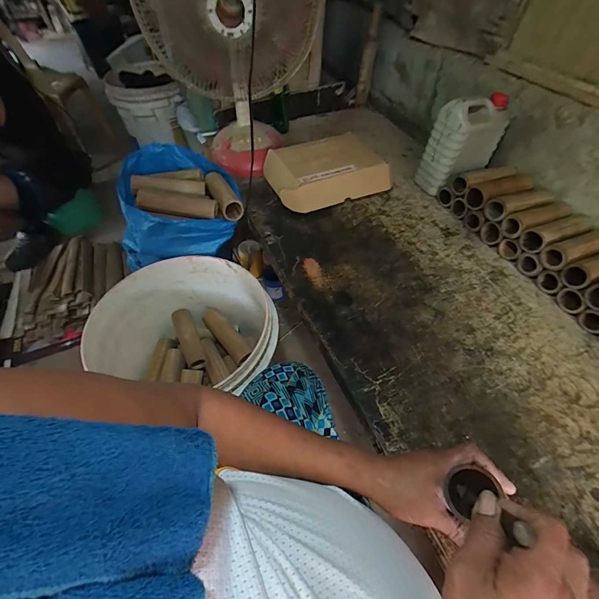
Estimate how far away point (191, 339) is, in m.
0.869
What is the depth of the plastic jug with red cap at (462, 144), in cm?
89.6
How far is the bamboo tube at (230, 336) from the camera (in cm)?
91.0
